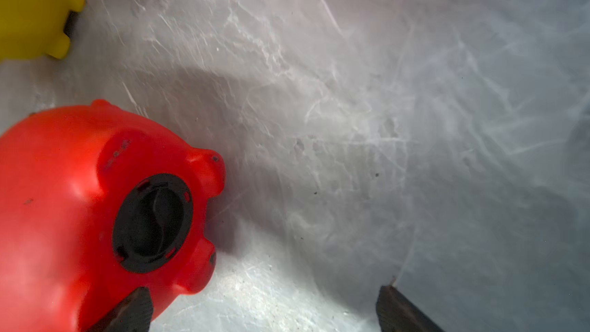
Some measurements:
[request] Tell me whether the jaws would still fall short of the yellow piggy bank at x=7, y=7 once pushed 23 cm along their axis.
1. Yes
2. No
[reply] 2
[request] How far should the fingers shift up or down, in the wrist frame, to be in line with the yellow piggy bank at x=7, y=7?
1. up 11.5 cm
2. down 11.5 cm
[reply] 1
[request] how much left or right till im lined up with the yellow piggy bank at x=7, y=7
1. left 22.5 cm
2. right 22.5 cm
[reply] 1
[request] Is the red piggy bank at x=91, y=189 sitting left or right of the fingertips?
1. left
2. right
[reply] 1
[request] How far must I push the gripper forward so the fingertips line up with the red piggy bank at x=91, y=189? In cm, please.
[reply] 0.7 cm
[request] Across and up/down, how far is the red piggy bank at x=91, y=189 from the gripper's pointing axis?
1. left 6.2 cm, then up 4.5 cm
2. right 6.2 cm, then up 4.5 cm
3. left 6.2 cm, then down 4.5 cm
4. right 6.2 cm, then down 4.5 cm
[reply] 1
